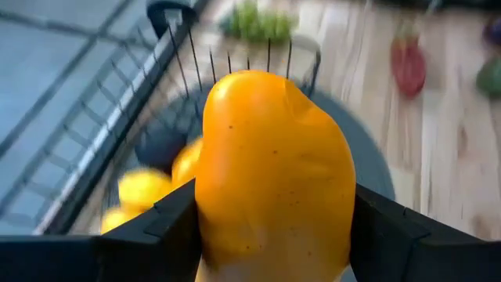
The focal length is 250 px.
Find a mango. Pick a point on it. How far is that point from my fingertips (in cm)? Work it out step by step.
Where the fingertips would meet: pixel (275, 188), depth ≈ 11.0 cm
Mango: pixel (275, 183), depth ≈ 7.3 cm
Forward = object depth − fingertip depth = 7.3 − 11.0 = -3.7 cm
Right of the fingertips ≈ -0.3 cm
Down from the fingertips ≈ -0.8 cm
Distance = √(forward² + right² + down²) = √((-3.7)² + (-0.3)² + (-0.8)²) = 3.8 cm
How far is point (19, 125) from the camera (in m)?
1.46
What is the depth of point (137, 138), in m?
0.37
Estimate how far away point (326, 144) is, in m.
0.08
